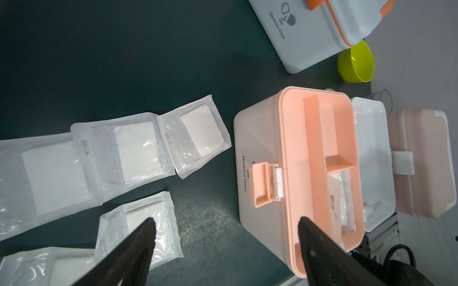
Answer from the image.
The clasp @ [265, 184] sideways from the fingers: how far? I need it in mm.
=> Right 46 mm.
How far forward until the jaws are level with the clasp @ [265, 184]? I need it in mm.
=> 86 mm.
